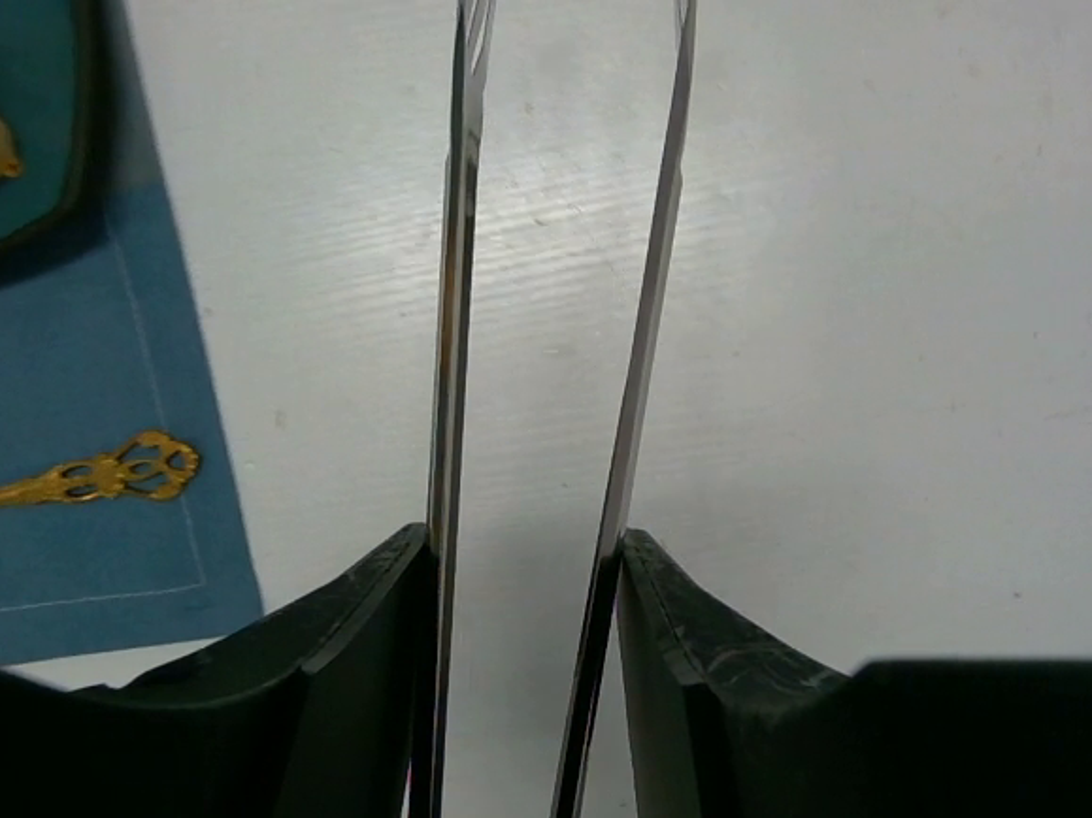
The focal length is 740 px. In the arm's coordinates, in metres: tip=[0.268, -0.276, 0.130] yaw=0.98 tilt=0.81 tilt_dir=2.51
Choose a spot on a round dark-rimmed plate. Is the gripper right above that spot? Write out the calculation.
Round dark-rimmed plate: at (27, 48)
Spot straight below the gripper: (526, 483)
Error right in the picture ≈ -0.156 m
Error up in the picture ≈ 0.141 m
Picture right, in the arm's axes = (cos(yaw), sin(yaw)) = (cos(0.98), sin(0.98)) = (0.557, 0.830)
Picture up, in the arm's axes = (-sin(yaw), cos(yaw)) = (-0.830, 0.557)
Move = error right * picture right + error up * picture up = -0.156 * (0.557, 0.830) + 0.141 * (-0.830, 0.557) = (-0.204, -0.051) m
Target = tip + move = (0.268, -0.276) + (-0.204, -0.051) = (0.064, -0.327) m
Length of the move = sqrt((-0.204)^2 + (-0.051)^2) = 0.210 m
Lined up (within 0.02 m)? 0.210 >= 0.02, so no
